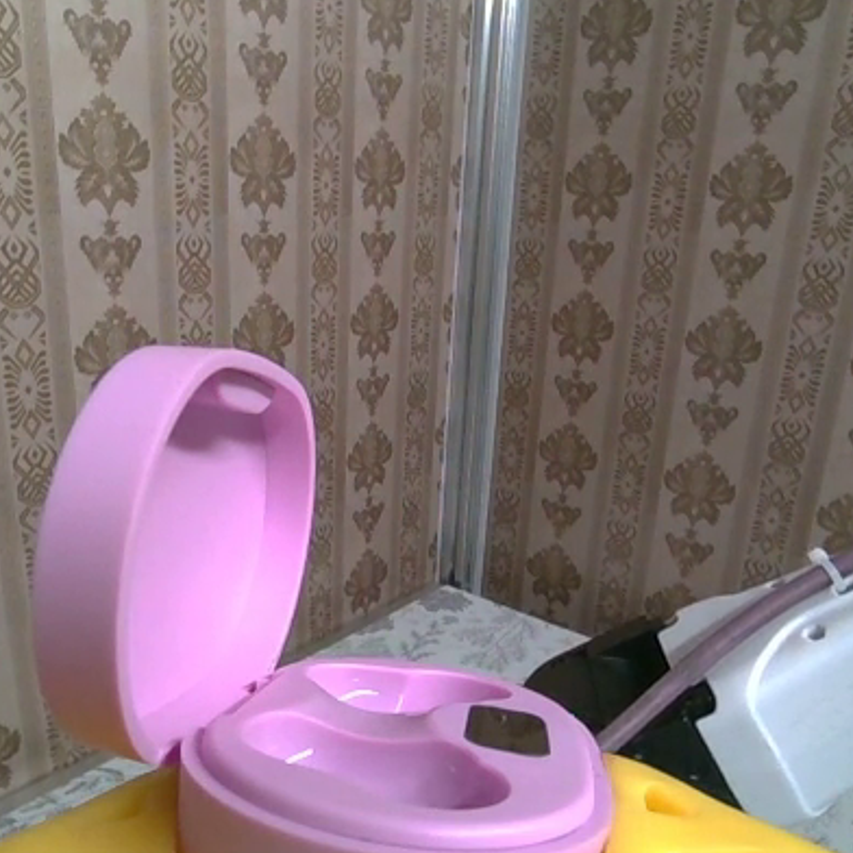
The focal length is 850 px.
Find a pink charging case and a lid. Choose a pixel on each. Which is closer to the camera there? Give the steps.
Pink charging case: at (394, 823), depth ≈ 6.4 cm
Lid: at (181, 492), depth ≈ 9.3 cm
Depths: 6.4 < 9.3
Closer: pink charging case
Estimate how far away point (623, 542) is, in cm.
87.3
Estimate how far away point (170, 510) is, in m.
0.092
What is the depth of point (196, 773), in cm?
7.4
